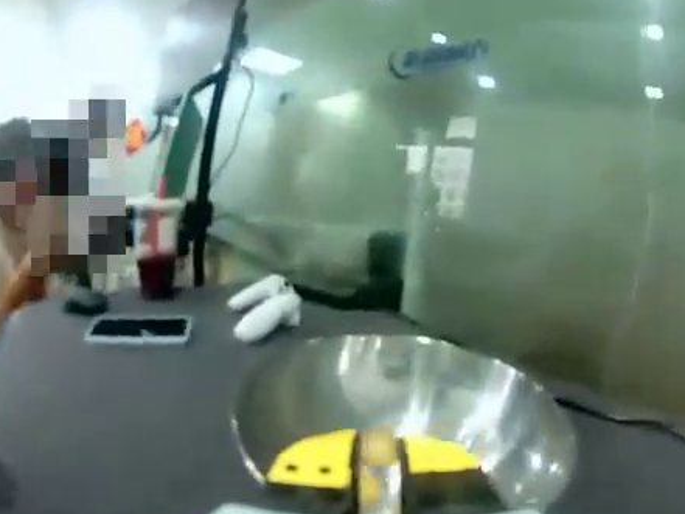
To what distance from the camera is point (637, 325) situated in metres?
0.29

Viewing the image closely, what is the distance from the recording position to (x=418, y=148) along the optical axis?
58.8cm

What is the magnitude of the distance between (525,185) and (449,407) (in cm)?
36.4

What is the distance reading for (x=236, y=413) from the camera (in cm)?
15.3

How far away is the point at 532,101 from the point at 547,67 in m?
0.07

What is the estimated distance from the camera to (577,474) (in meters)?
0.18

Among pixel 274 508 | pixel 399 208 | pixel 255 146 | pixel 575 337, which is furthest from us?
pixel 255 146

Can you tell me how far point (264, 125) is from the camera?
3.466 feet

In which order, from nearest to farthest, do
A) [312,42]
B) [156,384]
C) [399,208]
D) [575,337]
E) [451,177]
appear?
[156,384] < [575,337] < [451,177] < [399,208] < [312,42]

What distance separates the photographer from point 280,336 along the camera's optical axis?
461 millimetres

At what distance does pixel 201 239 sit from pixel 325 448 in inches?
32.90

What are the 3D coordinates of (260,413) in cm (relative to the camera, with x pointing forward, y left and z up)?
(17.7, 5.2, -9.3)

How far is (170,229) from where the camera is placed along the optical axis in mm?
534

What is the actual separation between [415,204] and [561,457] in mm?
530

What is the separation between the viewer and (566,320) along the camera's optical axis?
38.4 centimetres

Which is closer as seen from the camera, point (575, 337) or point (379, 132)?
point (575, 337)

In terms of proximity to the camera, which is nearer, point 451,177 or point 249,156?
point 451,177

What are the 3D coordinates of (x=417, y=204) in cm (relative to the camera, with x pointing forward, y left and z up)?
(60.3, -13.9, 10.1)

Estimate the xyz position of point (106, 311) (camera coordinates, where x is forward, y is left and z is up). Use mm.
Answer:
(453, 412, -82)

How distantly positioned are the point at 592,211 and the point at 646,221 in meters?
0.08

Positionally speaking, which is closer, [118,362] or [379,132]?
[118,362]

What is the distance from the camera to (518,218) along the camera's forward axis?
17.49 inches

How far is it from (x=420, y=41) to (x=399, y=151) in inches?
9.91
